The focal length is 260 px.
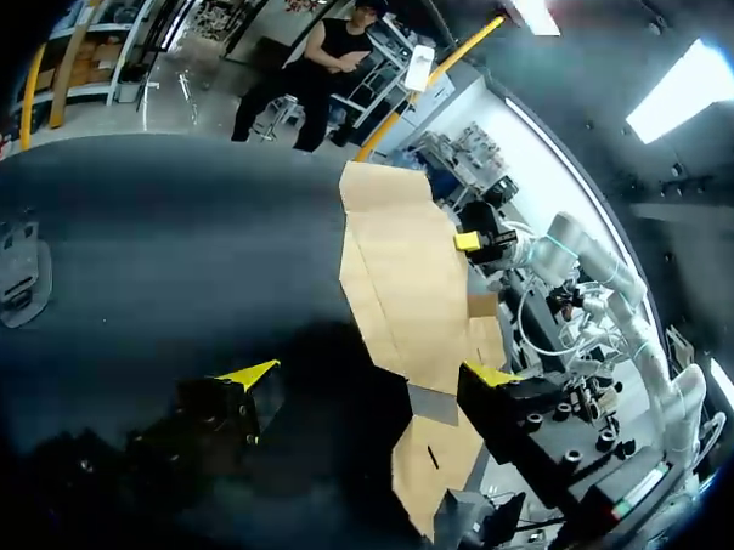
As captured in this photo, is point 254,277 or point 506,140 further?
point 506,140

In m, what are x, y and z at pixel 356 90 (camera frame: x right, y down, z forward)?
(-0.146, -2.400, 2.710)

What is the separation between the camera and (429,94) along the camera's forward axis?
3.295 m

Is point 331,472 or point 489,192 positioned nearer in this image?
point 331,472

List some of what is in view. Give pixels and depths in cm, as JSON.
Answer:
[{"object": "flat box", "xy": [406, 268], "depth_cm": 26.0}]

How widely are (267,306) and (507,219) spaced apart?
4.854 metres

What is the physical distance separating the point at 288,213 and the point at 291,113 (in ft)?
9.671

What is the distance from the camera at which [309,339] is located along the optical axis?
246mm

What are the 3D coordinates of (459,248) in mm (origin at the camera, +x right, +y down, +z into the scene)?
(130, -37, 341)

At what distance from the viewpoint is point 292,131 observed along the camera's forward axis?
248.6cm

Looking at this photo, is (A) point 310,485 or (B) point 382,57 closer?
(A) point 310,485

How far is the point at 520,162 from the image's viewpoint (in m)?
3.828

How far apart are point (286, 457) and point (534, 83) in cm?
524.2

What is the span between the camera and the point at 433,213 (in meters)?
0.315

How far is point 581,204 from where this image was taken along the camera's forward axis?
3345 mm

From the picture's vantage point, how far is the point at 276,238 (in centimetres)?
30.2

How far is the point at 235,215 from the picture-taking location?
277mm

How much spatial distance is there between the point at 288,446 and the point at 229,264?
181 millimetres
